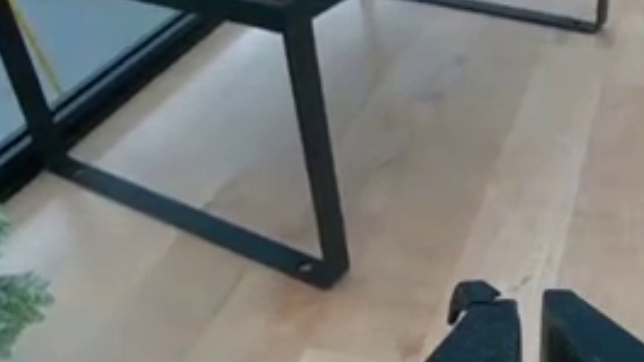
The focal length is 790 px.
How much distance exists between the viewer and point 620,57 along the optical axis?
504mm

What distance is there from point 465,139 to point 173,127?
181 mm

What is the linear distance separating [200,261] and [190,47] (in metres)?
0.26

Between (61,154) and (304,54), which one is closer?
(304,54)

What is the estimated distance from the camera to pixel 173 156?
47.7 cm

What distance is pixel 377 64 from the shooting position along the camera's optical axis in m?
0.54

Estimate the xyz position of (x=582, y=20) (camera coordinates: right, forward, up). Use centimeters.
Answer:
(19.0, 55.3, 11.7)

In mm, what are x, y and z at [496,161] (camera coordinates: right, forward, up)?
(96, 424, 11)

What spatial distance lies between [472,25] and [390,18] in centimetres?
6.7

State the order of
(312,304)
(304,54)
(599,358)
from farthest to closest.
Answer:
1. (312,304)
2. (304,54)
3. (599,358)

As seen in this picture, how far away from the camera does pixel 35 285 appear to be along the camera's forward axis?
0.28 m

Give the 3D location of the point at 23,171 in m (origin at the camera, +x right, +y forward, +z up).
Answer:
(-0.165, 0.473, 0.005)

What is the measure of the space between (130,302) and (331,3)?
168mm

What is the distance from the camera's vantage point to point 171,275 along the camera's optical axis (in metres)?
0.39

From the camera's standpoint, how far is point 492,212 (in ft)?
1.27

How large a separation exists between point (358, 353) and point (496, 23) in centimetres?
33.2

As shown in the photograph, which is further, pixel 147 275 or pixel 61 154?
pixel 61 154

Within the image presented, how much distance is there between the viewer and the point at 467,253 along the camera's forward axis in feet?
1.20

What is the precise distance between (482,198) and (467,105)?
9.9 cm

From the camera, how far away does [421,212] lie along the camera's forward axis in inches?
15.61

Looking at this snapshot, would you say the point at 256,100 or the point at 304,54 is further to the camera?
the point at 256,100

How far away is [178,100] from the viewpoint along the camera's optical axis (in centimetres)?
53.5

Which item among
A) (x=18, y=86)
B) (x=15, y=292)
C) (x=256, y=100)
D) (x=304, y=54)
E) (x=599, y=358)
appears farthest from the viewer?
(x=256, y=100)
